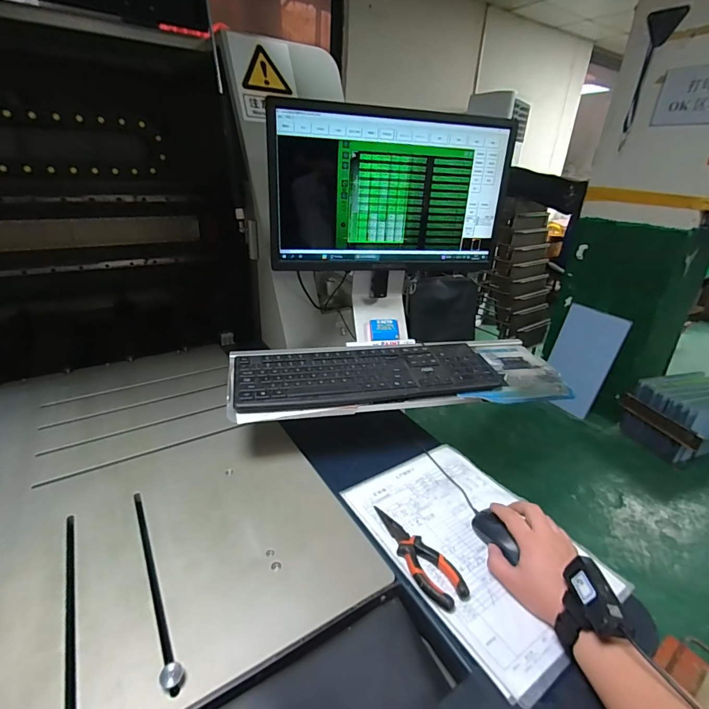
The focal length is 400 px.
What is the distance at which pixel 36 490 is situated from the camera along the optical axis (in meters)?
0.563

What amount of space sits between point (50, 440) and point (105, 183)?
0.725 m

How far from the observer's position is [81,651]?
1.251ft

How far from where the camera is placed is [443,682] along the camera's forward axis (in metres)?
0.408

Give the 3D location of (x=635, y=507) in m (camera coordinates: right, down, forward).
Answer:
(1.261, 0.687, 1.781)

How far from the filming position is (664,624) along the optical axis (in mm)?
1361

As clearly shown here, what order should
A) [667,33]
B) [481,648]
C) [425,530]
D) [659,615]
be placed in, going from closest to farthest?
[481,648] < [425,530] < [659,615] < [667,33]

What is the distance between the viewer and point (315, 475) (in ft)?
1.990

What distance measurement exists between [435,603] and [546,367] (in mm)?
502

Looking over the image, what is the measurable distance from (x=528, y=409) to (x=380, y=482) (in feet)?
5.954

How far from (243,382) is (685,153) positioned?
2.257 meters

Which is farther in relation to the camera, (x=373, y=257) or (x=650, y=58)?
(x=650, y=58)

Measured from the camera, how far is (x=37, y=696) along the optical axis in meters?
0.351

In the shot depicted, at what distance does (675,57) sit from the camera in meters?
1.740

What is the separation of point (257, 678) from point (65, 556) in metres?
0.274

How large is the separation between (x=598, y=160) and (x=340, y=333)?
1979mm

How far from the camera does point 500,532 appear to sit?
1.655 ft

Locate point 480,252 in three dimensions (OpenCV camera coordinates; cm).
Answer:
(24.9, -20.1, 78.3)

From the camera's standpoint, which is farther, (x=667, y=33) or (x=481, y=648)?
(x=667, y=33)

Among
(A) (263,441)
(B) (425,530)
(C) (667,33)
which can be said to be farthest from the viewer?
(C) (667,33)

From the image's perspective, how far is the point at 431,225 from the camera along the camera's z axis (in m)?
0.743

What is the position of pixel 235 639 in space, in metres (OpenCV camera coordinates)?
(-0.119, 0.285, 0.396)

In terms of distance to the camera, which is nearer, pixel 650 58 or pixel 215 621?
pixel 215 621
